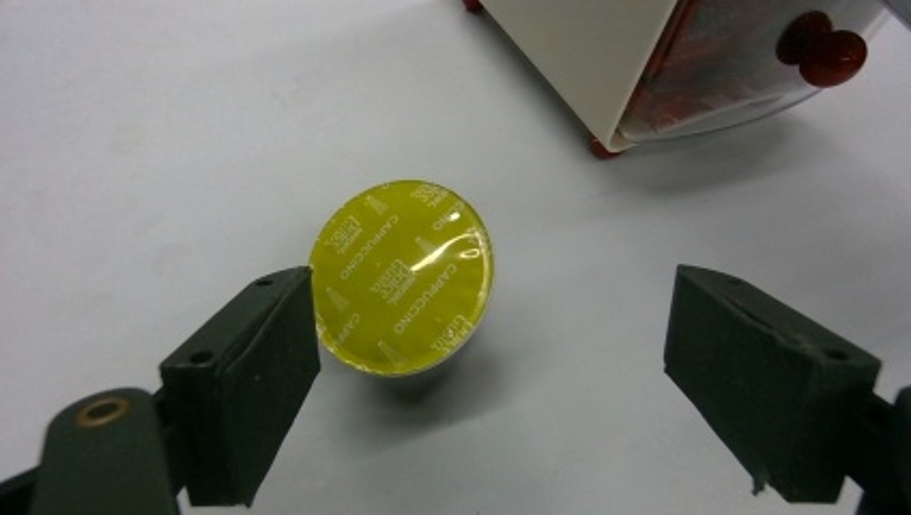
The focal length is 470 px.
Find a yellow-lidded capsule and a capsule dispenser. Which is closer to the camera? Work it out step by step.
Yellow-lidded capsule: at (402, 277), depth ≈ 12.1 cm
Capsule dispenser: at (602, 54), depth ≈ 16.1 cm
Compare the depths: 12.1 < 16.1
Answer: yellow-lidded capsule
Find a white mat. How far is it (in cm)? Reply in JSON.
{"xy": [140, 129], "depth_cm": 19.1}
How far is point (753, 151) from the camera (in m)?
0.21
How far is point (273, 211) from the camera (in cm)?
17.3
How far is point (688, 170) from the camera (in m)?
0.20
